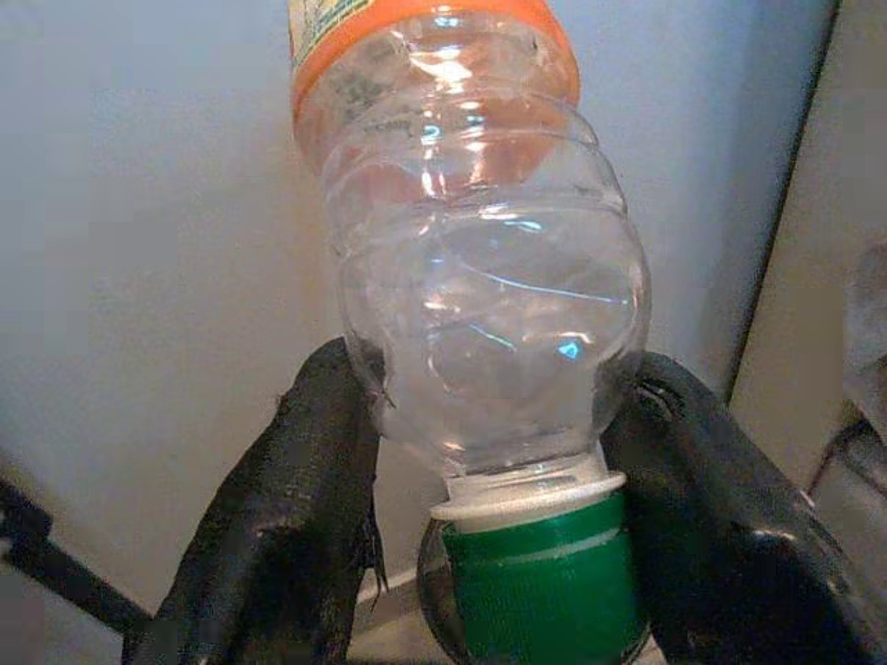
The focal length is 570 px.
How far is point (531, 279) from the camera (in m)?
0.080
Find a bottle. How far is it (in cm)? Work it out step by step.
Pixel: (494, 283)
Endpoints: (350, 356), (647, 283)
Apparent size = sqrt((647 - 350)^2 + (356 - 283)^2) = 306 px
Actual size ≈ 4.5 cm
Depth = focal length * actual size / apparent size = 570 * 4.5 / 306 = 8.4 cm
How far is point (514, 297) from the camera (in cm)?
7.9
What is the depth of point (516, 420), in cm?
7.6
